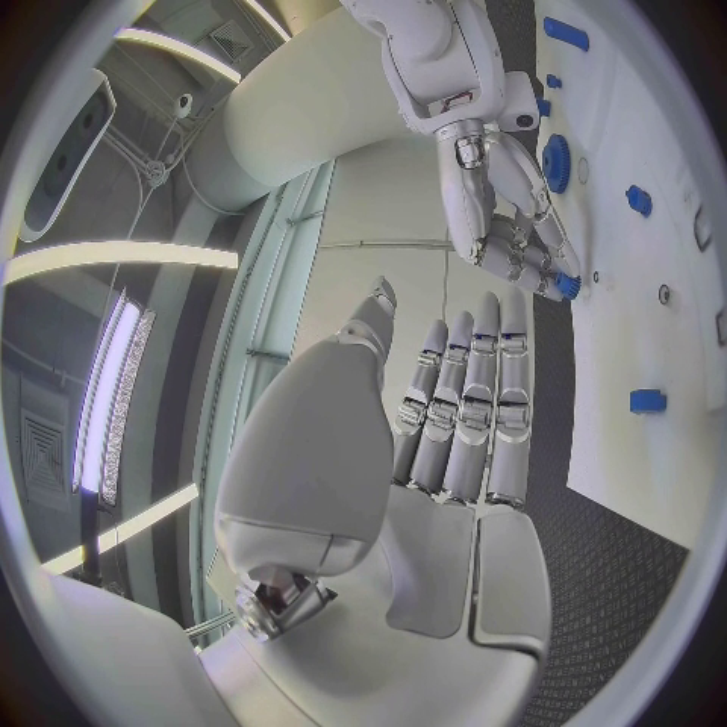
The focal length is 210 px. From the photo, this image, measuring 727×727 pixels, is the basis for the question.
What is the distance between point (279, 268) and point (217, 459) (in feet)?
5.703

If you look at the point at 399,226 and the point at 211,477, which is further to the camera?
the point at 211,477

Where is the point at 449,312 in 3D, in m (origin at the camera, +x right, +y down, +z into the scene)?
(0.387, -0.205, 0.928)

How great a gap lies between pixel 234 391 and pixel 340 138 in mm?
2011

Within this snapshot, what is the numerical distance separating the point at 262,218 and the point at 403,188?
59.53 inches

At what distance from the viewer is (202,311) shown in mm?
1524

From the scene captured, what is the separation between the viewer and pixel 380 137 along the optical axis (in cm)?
109.7

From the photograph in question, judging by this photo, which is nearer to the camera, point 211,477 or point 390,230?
point 390,230

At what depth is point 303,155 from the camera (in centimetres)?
114.7

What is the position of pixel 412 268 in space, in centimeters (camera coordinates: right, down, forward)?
(23.8, -41.4, 103.4)

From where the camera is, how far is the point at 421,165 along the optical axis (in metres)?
1.097

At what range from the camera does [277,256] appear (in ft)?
6.909

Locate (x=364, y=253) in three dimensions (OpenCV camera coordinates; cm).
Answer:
(-2.2, -54.1, 116.8)

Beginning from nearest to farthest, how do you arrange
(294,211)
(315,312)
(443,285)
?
(443,285) < (315,312) < (294,211)

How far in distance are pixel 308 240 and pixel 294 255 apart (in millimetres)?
196

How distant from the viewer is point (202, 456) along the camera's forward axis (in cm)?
148.5

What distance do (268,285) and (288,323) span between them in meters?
0.583

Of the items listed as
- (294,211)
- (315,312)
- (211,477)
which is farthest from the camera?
(294,211)

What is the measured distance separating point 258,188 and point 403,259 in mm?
1342

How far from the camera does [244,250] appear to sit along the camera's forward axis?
1.551 metres

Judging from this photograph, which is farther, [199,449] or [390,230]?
[199,449]

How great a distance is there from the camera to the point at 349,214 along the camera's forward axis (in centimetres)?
126.4

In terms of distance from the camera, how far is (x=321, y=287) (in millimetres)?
1258
